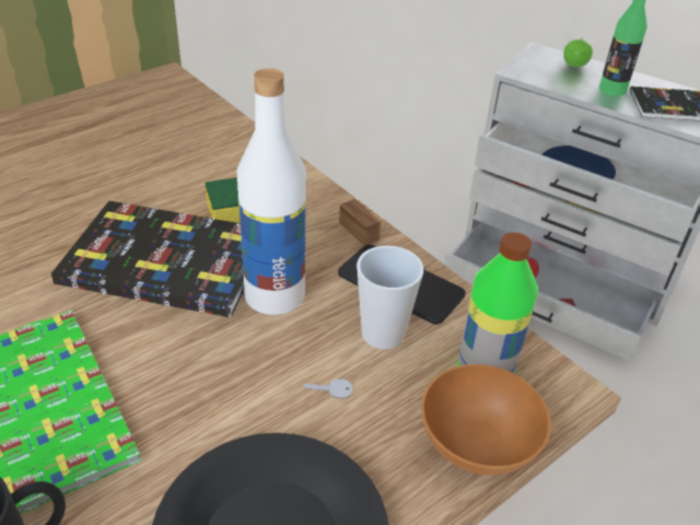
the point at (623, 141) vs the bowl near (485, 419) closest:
bowl near (485, 419)
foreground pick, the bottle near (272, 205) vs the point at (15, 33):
bottle near (272, 205)
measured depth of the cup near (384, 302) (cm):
82.6
